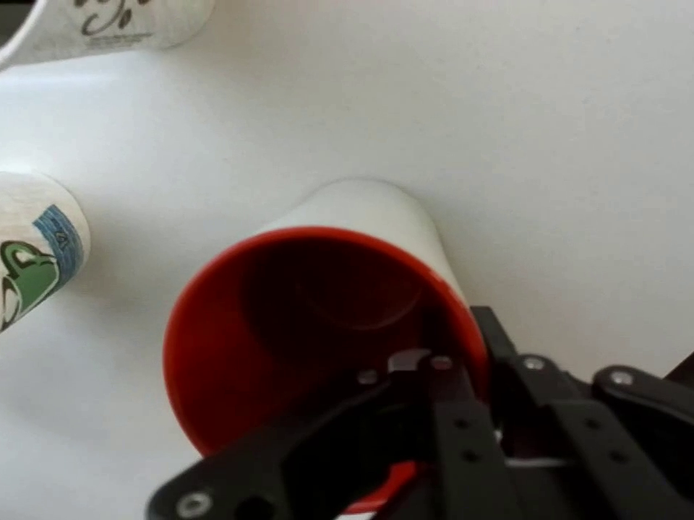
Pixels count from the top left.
Could you estimate how far point (227, 169) is from the camera? 23.8 centimeters
Give the depth of point (336, 294) relative to the camera. 24.0 centimeters
Which has the lower depth value, point (388, 386) or point (436, 170)? point (388, 386)
Tell me the distance between the camera and point (626, 261). 22.4 centimeters
what is distance of point (598, 240) to the camera 22.3 centimeters
How far apart, point to point, are point (227, 169) and point (436, 170)? 9.2 centimeters
